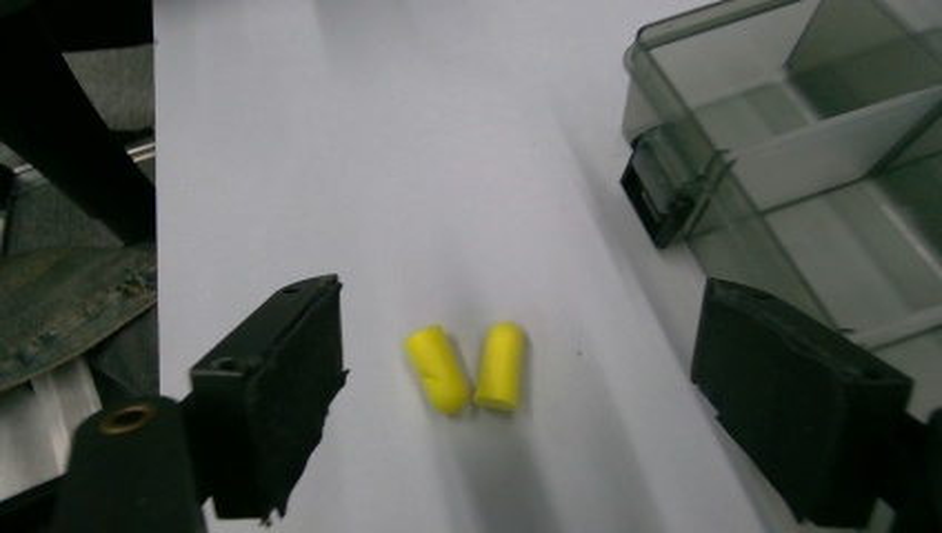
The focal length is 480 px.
<question>How broad is the yellow earplug at (427, 343), in centimeters?</question>
<answer>roughly 1.1 cm</answer>
<question>depth of the yellow earplug at (427, 343)
[centimeters]</question>
<answer>roughly 14.0 cm</answer>
<question>How long is the yellow earplug at (427, 343) please, in centimeters?</question>
<answer>roughly 2.5 cm</answer>
